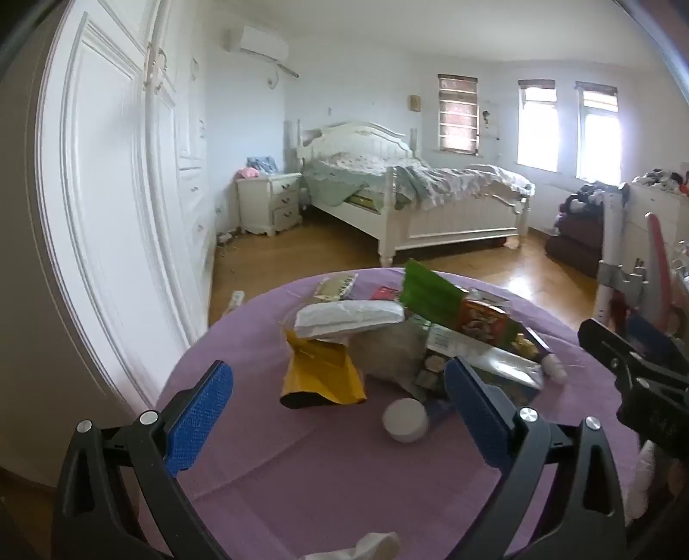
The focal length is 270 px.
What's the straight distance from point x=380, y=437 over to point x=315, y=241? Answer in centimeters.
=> Roughly 256.2 centimeters.
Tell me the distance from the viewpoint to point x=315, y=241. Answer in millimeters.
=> Its depth is about 2673 millimeters.
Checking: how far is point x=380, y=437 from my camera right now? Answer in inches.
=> About 7.9 inches from the camera.
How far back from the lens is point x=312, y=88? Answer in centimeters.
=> Around 316.8 centimeters.
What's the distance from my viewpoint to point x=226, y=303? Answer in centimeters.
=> It's roughly 162.7 centimeters from the lens.
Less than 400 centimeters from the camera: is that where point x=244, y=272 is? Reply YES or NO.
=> YES
